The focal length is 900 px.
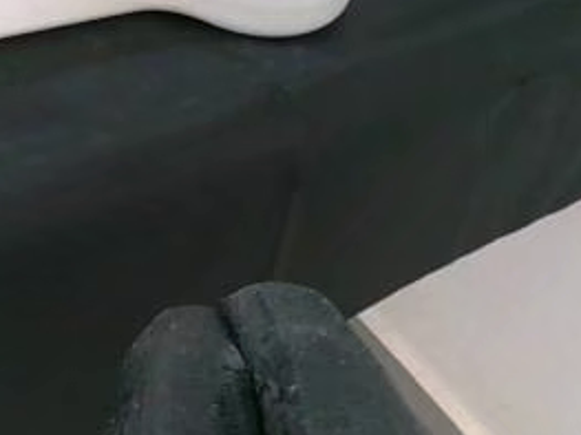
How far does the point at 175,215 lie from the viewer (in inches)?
9.65

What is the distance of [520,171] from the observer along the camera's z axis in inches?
14.49

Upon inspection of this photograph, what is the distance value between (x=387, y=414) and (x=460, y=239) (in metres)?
0.302

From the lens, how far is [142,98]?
0.786ft

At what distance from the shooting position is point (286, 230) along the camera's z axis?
0.930 feet

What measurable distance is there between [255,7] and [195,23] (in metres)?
0.019

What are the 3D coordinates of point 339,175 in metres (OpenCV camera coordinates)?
(0.014, -0.013, 0.288)

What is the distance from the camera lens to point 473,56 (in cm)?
30.9

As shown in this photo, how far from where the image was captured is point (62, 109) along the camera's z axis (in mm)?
228

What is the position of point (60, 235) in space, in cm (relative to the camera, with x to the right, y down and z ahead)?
(-5.9, 0.4, 22.2)

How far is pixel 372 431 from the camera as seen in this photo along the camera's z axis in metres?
0.068

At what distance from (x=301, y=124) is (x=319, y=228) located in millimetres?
45

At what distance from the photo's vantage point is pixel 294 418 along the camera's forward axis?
0.070m

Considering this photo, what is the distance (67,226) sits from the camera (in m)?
0.222

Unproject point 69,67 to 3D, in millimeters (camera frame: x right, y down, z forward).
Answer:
(-60, -41, 238)

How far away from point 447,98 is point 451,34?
0.023 m
